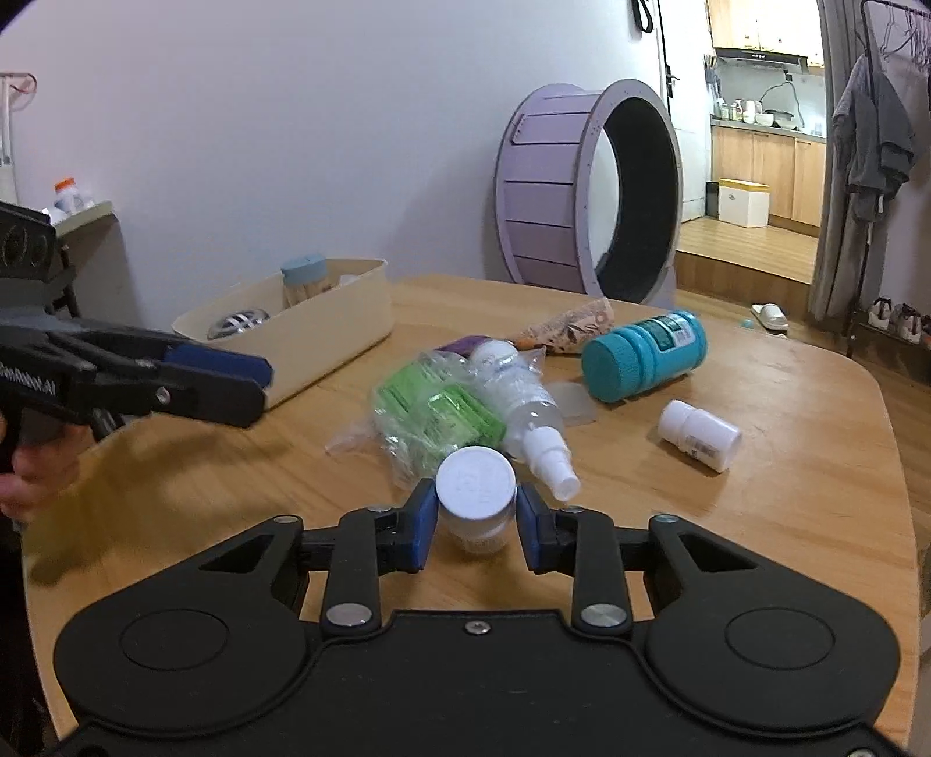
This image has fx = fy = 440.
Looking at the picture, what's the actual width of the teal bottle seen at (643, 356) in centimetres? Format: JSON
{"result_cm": 4.5}
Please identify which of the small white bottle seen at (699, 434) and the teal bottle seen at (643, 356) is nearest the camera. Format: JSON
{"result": "small white bottle"}
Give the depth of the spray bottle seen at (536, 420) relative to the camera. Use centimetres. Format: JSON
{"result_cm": 22.6}
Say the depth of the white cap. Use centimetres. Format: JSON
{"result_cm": 13.9}
